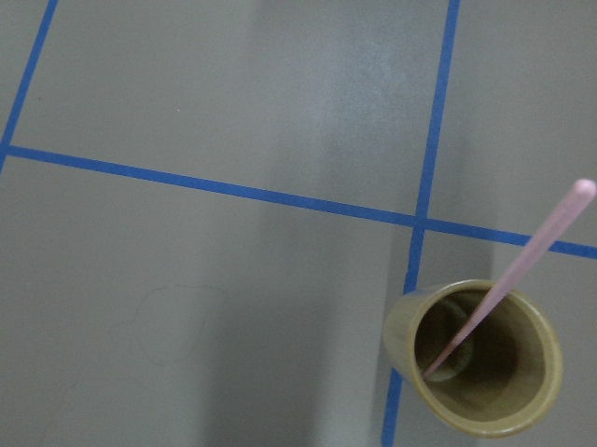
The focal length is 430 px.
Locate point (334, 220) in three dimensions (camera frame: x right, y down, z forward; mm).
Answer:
(31, -2, 381)

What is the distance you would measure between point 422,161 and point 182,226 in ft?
0.732

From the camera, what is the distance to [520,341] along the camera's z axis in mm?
264

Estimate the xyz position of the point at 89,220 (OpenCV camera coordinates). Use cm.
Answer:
(-19.4, -0.2, 39.8)

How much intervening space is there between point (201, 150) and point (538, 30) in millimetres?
332

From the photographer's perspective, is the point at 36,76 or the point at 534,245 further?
the point at 36,76

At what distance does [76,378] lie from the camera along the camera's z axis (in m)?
0.373

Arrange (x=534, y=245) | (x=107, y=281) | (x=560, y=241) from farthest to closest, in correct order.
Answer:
1. (x=107, y=281)
2. (x=560, y=241)
3. (x=534, y=245)

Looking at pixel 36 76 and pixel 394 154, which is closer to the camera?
pixel 394 154

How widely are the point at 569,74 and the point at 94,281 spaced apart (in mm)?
467

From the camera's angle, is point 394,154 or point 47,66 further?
point 47,66

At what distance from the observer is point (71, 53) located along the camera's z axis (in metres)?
0.431

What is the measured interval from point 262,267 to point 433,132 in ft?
0.640

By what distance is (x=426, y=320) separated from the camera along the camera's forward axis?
35.2cm

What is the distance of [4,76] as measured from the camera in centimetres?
43.2

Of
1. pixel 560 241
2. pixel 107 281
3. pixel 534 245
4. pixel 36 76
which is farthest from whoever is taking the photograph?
pixel 36 76

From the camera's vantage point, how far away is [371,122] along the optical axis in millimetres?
395

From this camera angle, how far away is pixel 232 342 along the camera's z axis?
1.212 ft

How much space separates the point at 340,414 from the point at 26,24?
48.7cm

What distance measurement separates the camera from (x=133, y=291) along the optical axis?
38.4 cm

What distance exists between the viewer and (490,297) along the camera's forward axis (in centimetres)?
23.6

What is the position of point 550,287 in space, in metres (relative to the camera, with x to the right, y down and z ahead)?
(0.209, 0.054, 0.358)

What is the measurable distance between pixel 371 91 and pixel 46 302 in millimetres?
353
